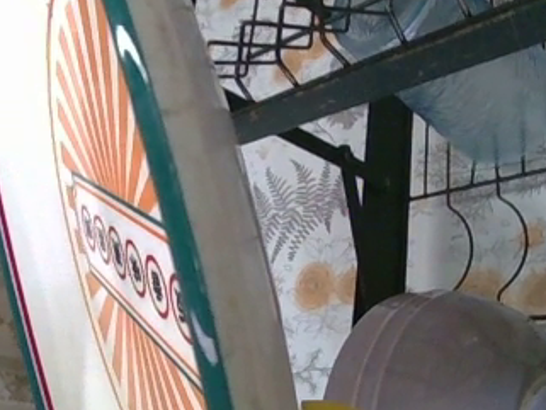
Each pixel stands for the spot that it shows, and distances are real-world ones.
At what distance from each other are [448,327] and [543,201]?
6.85 inches

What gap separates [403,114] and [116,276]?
0.343 m

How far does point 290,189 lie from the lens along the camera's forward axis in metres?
0.597

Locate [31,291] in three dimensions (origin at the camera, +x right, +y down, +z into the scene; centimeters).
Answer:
(-7.8, 2.8, 21.6)

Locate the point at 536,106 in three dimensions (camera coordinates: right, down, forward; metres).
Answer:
(0.155, -0.058, 0.388)

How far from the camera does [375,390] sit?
0.890ft

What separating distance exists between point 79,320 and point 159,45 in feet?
0.520

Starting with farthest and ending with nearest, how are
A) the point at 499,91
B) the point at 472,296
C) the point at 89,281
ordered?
the point at 499,91
the point at 472,296
the point at 89,281

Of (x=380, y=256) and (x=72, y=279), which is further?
(x=380, y=256)

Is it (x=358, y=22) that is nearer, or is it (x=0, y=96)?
(x=0, y=96)

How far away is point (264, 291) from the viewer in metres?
0.062

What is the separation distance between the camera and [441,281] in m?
0.454

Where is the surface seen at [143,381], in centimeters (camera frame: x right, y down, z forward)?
(-3.2, 4.4, 16.6)

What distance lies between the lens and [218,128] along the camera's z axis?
61 mm

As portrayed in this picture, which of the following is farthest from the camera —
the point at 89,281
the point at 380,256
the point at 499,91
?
the point at 380,256

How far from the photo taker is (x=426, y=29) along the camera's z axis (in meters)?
0.327

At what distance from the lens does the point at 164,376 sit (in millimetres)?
155

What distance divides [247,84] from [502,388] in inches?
19.42

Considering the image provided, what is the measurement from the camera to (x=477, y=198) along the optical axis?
0.455 m

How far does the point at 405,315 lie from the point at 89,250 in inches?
6.34

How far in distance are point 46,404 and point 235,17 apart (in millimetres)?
616

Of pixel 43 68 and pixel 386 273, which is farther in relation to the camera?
pixel 386 273

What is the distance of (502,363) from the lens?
0.277m
